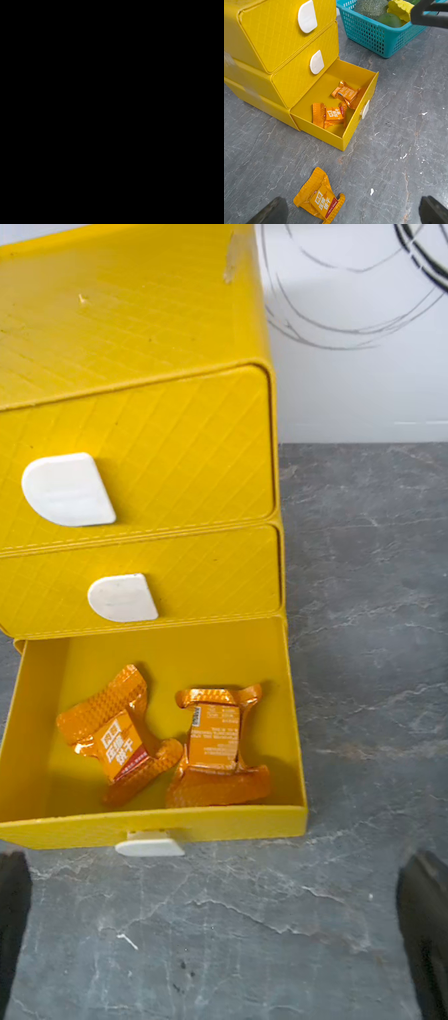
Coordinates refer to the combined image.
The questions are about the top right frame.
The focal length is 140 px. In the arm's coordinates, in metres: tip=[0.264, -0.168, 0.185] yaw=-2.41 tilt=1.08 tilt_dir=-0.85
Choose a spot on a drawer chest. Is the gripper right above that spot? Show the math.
Drawer chest: pixel (273, 36)
Going straight down, the gripper lands at: (351, 218)
Offset right in the image ≈ -0.101 m
Offset up in the image ≈ 0.174 m
Image right, in the arm's axes = (cos(yaw), sin(yaw)) = (cos(-2.41), sin(-2.41)) = (-0.744, -0.668)
Image up, in the arm's axes = (-sin(yaw), cos(yaw)) = (0.668, -0.744)
Move = offset right × image right + offset up × image up = -0.101 × (-0.744, -0.668) + 0.174 × (0.668, -0.744) = (0.191, -0.062) m
Goal = tip + move = (0.264, -0.168) + (0.191, -0.062) = (0.455, -0.230) m
Distance to move = √(0.191² + (-0.062)²) = 0.201 m
Lined up (within 0.02 m)? 0.201 ≥ 0.02, so no
